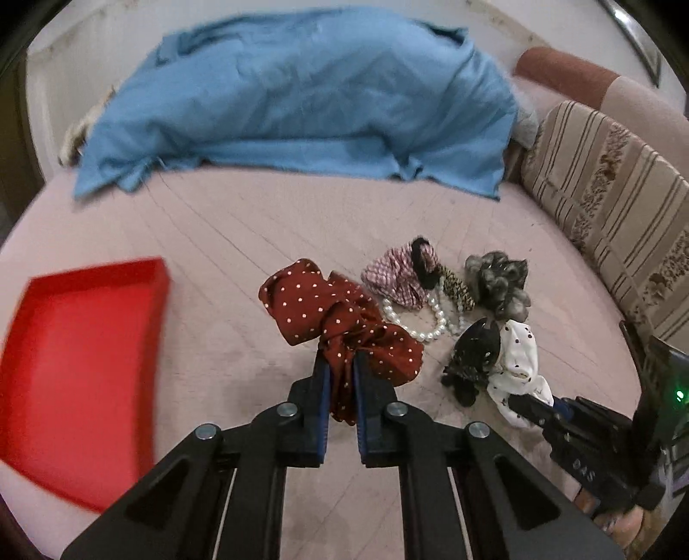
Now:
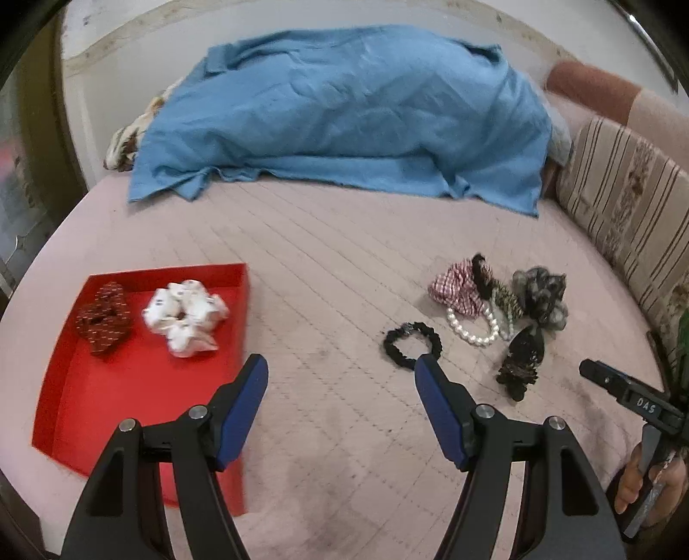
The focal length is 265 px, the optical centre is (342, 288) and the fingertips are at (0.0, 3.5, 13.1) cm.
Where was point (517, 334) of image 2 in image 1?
[468, 328]
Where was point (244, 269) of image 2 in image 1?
[162, 263]
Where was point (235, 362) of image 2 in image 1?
[148, 364]
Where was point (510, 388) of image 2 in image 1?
[458, 391]
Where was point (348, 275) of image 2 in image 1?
[272, 264]
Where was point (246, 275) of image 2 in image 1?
[164, 268]
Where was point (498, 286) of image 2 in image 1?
[445, 274]
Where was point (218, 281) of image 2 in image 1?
[139, 276]
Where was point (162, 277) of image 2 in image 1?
[89, 276]
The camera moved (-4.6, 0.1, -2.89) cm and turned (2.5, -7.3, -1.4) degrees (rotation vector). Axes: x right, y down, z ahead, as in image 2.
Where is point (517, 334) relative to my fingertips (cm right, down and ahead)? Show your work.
Match in image 1: (468, 328)
Lens distortion: too large to triangulate
Depth by eye ≈ 25.3 cm
Right of the camera ≈ 20.2 cm
Down from the camera ≈ 5.3 cm
From the fingertips = (right, down, depth) - fingertips = (20.2, 5.3, 25.3) - (0.0, 3.5, 13.1) = (20.2, 1.8, 12.2) cm
Is that point where the fingertips would close? no
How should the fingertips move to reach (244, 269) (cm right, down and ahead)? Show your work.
Match in image 1: (162, 263)
Lens distortion: too large to triangulate
Depth by eye ≈ 26.2 cm
Right of the camera ≈ -10.1 cm
Down from the camera ≈ -2.0 cm
From the fingertips = (right, down, depth) - fingertips = (-10.1, -2.0, 26.2) - (0.0, 3.5, 13.1) = (-10.1, -5.5, 13.1) cm
Is that point where the fingertips would close? no
